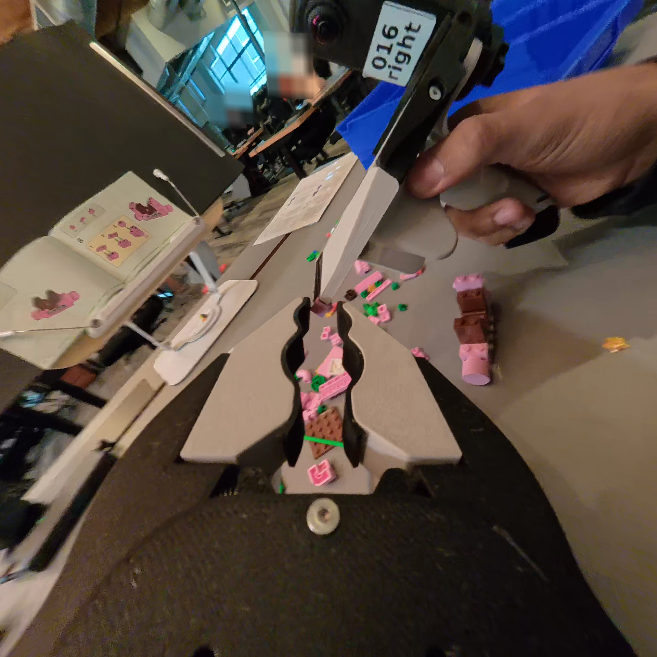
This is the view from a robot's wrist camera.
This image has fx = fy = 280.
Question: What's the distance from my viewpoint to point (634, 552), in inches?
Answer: About 4.4 in.

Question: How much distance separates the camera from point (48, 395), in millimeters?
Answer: Estimated at 2536 mm.

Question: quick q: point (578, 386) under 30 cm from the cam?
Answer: yep

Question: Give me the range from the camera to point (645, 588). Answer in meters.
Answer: It's 0.106 m away.

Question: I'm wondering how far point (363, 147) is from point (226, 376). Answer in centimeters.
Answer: My estimate is 48.6 cm.

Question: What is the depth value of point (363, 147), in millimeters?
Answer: That's 450 mm.

